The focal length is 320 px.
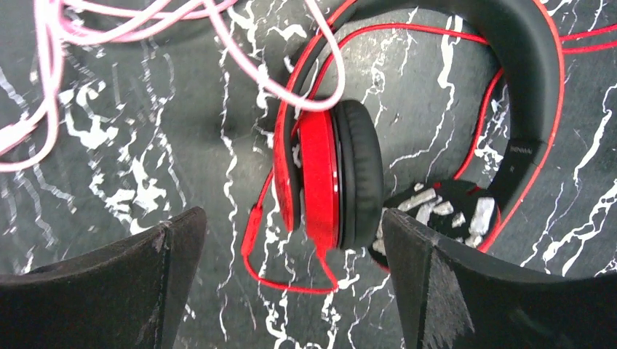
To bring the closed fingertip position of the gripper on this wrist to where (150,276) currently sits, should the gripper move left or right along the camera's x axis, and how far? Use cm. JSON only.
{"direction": "left", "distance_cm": 4.1}

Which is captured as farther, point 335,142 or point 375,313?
point 375,313

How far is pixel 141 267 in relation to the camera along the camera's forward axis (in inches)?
3.56

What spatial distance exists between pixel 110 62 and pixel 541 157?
0.931 ft

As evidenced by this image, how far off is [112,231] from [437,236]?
0.239 m

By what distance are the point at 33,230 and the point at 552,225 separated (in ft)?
1.406

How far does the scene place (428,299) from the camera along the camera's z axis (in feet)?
0.312

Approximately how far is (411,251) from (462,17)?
0.587ft

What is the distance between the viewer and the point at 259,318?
0.287 meters

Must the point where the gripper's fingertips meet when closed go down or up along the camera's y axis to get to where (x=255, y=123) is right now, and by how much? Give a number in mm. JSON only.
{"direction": "up", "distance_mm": 56}

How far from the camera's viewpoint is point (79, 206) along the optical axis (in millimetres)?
231

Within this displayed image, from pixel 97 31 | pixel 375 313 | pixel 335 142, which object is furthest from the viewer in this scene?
pixel 375 313

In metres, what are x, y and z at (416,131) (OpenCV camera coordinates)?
(0.080, -0.034, 0.235)

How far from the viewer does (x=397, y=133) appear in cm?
23.5

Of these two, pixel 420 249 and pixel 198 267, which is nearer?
pixel 420 249

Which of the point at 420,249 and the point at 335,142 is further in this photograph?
the point at 335,142

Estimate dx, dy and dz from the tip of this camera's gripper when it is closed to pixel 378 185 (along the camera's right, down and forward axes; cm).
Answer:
(4.5, -1.4, 1.8)

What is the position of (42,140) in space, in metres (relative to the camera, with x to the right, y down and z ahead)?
(-0.181, -0.025, 0.212)

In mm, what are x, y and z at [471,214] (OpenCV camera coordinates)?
(99, 23, 192)

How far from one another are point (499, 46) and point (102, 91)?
10.34 inches

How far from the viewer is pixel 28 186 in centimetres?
22.2

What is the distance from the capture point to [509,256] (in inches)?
11.35

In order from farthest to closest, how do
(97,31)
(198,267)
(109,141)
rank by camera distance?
(198,267) > (109,141) > (97,31)

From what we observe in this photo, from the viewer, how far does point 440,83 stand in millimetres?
224

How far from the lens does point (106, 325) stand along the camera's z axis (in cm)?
7.5

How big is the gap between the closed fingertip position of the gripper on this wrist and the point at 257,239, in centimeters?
11.7

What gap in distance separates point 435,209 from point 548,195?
5.20 inches
